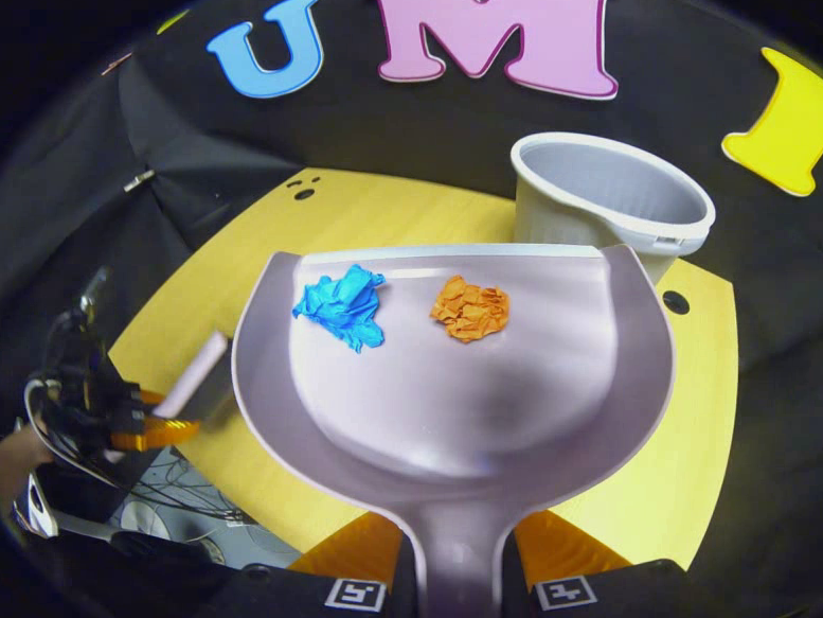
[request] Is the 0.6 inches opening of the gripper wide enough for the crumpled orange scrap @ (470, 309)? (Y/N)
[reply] N.
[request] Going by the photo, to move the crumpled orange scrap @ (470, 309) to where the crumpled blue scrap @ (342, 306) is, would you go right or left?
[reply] Left.
